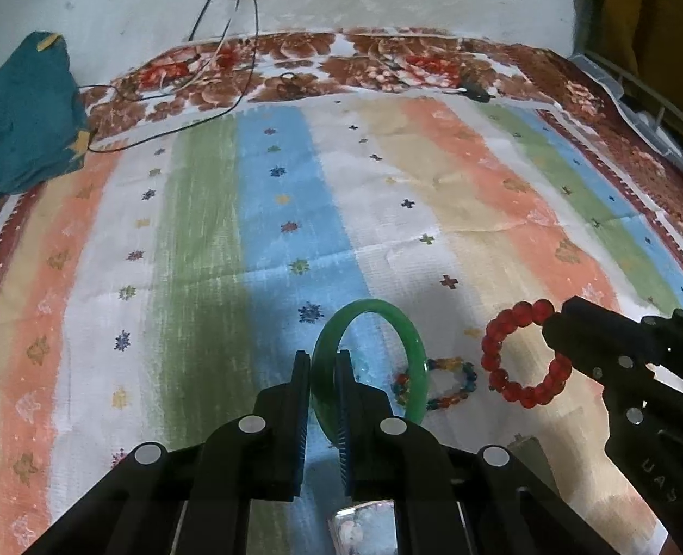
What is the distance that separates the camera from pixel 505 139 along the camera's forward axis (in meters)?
0.546

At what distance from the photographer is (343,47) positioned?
706 mm

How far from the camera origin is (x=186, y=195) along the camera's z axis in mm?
405

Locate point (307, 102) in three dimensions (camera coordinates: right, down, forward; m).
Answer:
(-0.063, -0.345, 0.591)

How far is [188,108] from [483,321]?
0.659 meters

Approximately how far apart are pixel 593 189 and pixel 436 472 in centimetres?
66.0

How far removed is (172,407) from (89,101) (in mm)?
826

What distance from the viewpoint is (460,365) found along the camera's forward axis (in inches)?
10.88

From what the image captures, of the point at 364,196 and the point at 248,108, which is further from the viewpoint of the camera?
the point at 248,108

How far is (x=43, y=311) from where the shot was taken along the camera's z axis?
0.280 metres

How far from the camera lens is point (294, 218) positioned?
15.07 inches

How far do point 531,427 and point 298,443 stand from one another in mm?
255

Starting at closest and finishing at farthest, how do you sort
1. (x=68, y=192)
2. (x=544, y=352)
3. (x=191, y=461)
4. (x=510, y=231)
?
(x=191, y=461), (x=544, y=352), (x=510, y=231), (x=68, y=192)

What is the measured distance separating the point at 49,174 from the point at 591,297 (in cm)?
92.0

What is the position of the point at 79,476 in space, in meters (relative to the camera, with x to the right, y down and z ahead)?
(-0.222, 0.172, 0.180)

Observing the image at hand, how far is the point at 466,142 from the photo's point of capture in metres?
0.518

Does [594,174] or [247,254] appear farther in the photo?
[594,174]

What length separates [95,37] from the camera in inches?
21.05

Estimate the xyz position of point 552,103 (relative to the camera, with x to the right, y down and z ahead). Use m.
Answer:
(0.614, -0.495, 0.723)

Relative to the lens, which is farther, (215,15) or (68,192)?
(215,15)

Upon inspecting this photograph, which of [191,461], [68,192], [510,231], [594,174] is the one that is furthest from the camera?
[594,174]

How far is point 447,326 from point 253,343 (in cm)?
17.8

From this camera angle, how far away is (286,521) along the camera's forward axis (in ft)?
0.624
